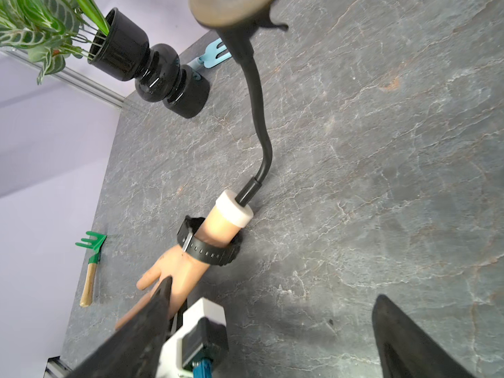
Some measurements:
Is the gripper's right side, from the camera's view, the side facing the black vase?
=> No.
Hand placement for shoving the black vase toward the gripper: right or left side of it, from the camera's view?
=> Left.
